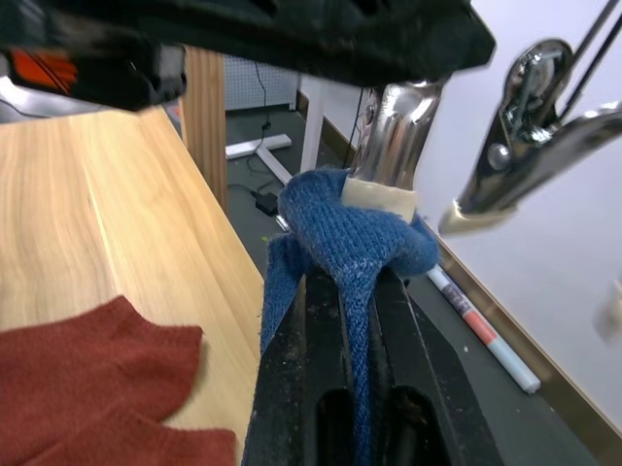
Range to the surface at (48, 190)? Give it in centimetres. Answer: About 37.6 centimetres.
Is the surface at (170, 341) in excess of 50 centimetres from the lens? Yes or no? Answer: no
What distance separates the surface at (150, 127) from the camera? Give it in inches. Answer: Roughly 19.1 inches.
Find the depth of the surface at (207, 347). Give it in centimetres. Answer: About 27.4 centimetres.
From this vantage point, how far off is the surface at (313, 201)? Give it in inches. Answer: It's roughly 3.8 inches from the lens.
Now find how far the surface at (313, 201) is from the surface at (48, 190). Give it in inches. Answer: Best guess: 15.3 inches.
